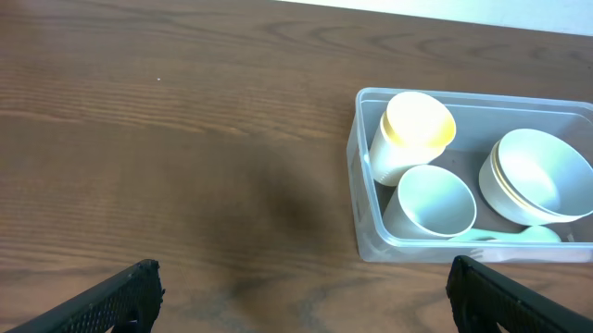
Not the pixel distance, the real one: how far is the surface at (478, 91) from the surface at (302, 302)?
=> They're about 46.0 centimetres apart.
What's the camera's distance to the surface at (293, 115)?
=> Estimated at 44.4 centimetres.
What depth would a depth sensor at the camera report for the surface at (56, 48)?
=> Around 46.8 centimetres.
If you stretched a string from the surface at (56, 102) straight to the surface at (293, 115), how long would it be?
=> approx 33.0 centimetres
